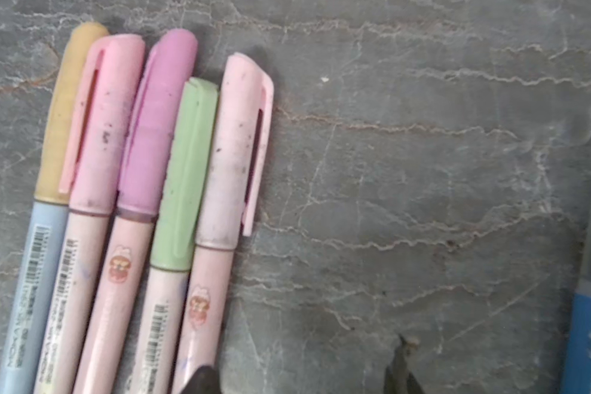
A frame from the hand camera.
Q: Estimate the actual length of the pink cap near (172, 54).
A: Maybe 0.058 meters.
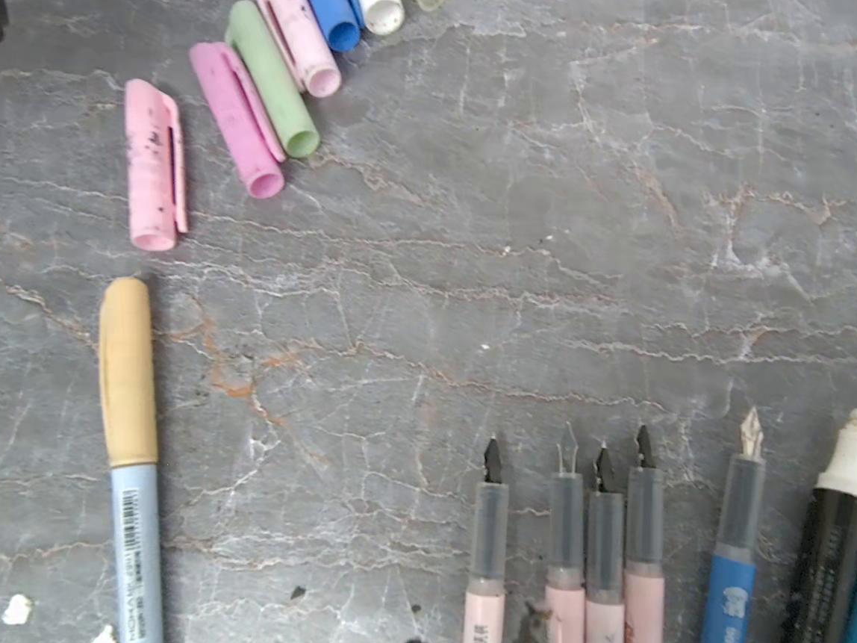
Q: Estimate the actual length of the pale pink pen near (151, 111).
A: Maybe 0.060 meters.
